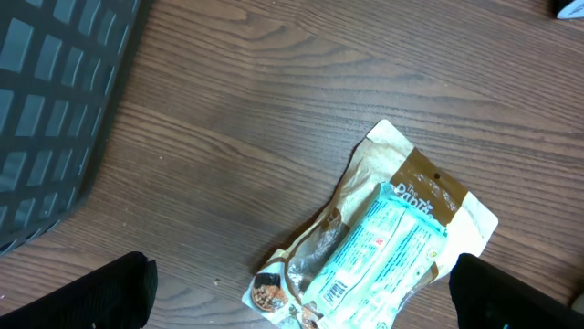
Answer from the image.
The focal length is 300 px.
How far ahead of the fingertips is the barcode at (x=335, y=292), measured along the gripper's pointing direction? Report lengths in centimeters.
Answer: About 11.0 cm.
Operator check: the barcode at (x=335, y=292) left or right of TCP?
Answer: Right.
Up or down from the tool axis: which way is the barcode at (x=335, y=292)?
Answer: Down.
